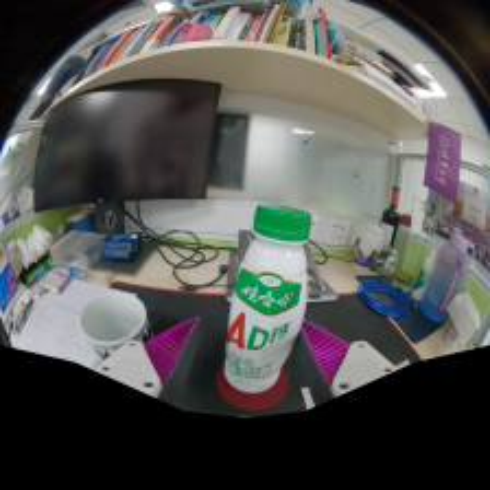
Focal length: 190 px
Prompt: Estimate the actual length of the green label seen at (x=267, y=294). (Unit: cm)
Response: 4.1

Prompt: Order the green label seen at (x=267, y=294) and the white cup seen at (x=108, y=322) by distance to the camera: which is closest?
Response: green label

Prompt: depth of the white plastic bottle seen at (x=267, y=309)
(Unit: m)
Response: 0.114

